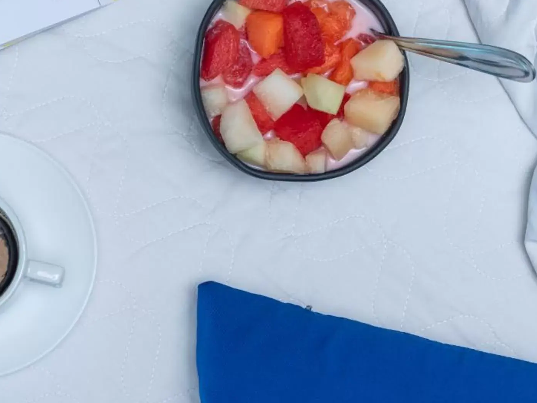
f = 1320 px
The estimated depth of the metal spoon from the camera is 0.726 meters.
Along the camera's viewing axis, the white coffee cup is 0.747 meters out.
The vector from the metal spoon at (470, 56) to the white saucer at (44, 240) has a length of 0.261 meters.
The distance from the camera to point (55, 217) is 0.763 meters.
